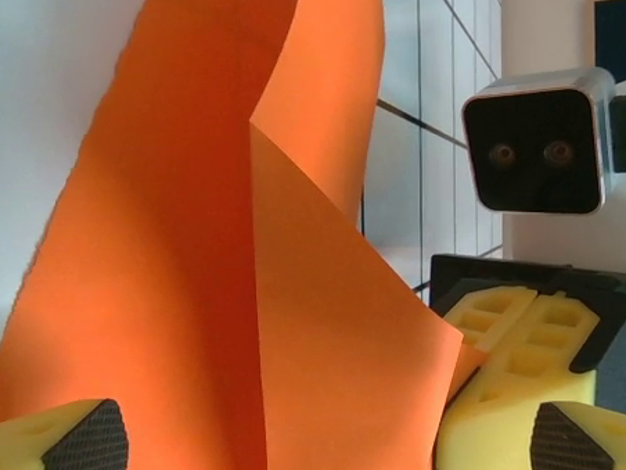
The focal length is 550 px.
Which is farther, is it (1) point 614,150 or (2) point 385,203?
(2) point 385,203

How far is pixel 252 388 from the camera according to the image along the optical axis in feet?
0.539

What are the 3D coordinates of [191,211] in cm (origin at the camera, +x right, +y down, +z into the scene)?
(-3.0, -0.6, 13.8)

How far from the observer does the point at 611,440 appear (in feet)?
0.242

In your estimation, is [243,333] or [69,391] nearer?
[69,391]

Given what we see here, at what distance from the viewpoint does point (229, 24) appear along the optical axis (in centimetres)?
15.2

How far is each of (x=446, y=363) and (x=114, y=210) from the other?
0.078 metres

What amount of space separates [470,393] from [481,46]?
19.23 inches

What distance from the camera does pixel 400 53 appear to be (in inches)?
11.68

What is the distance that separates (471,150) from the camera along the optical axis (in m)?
0.187

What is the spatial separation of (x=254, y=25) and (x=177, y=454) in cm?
12.0

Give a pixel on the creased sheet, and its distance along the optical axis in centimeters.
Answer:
(200, 280), 14.1 centimeters

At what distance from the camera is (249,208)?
16.2 cm

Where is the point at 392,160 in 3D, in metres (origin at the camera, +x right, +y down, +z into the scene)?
(0.042, -0.039, 0.285)

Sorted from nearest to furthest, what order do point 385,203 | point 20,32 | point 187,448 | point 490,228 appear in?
point 20,32 < point 187,448 < point 385,203 < point 490,228

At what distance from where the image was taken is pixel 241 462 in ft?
0.519

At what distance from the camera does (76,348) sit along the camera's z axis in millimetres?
107
